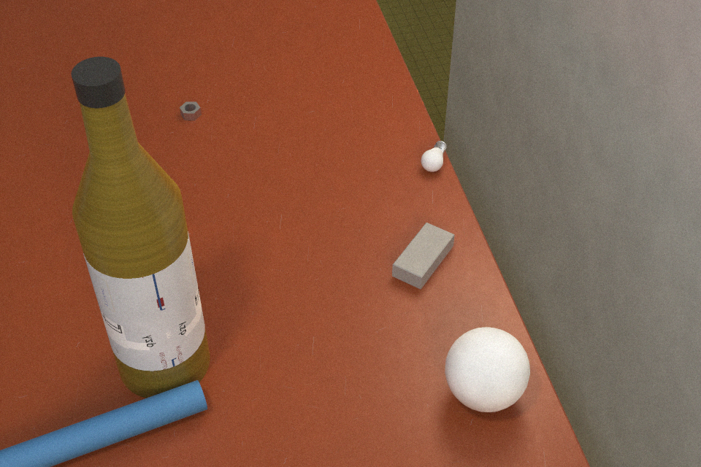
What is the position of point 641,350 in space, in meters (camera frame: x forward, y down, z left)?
(1.089, 0.132, -0.327)

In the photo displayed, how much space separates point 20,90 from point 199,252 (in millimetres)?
331

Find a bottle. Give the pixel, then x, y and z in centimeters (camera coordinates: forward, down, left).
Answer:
(136, 244), at (65.5, 0.7, 14.5)

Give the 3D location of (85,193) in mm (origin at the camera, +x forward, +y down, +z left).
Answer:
(648, -27, 177)

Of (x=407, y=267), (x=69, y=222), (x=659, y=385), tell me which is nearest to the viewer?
(x=407, y=267)

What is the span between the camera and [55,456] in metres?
0.730

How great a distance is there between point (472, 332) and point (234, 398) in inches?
7.91

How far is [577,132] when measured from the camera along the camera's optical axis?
1.160m

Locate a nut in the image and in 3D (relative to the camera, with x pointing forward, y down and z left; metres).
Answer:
[190,111], at (1.025, -0.129, 0.169)

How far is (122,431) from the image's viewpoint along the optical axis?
2.443ft

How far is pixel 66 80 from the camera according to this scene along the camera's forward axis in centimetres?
107.8

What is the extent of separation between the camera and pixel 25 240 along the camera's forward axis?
910 millimetres

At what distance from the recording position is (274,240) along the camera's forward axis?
910mm

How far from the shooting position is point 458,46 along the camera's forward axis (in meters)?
1.569

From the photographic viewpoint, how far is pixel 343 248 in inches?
35.53

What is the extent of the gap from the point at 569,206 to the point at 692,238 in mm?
297

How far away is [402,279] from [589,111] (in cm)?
38.2

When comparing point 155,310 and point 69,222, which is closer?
point 155,310

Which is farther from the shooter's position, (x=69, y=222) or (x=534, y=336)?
(x=534, y=336)
